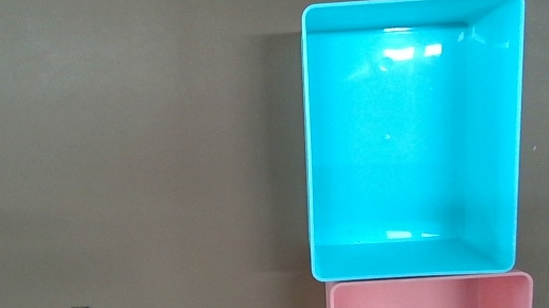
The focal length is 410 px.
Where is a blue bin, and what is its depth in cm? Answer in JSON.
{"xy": [414, 79], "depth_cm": 55.5}
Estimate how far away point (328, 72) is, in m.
0.558
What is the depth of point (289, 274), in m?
0.600
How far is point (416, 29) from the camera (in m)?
0.546
